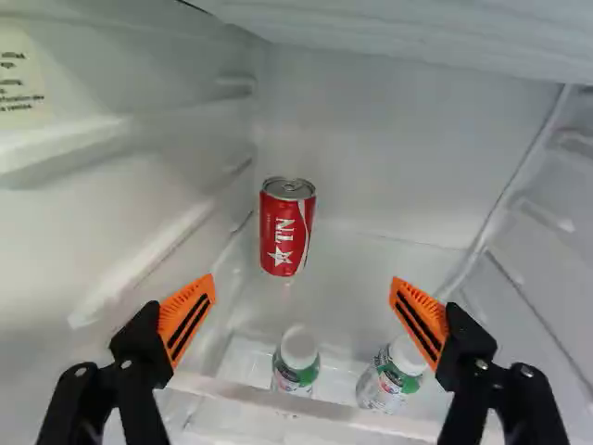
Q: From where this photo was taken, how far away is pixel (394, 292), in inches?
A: 6.9
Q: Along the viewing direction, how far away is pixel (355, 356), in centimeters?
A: 38.2
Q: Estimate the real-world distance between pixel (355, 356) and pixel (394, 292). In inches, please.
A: 10.5
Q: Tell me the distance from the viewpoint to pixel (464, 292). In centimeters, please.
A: 37.6
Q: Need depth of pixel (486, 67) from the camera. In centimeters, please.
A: 21.0
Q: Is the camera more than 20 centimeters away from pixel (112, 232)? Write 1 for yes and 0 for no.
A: 0
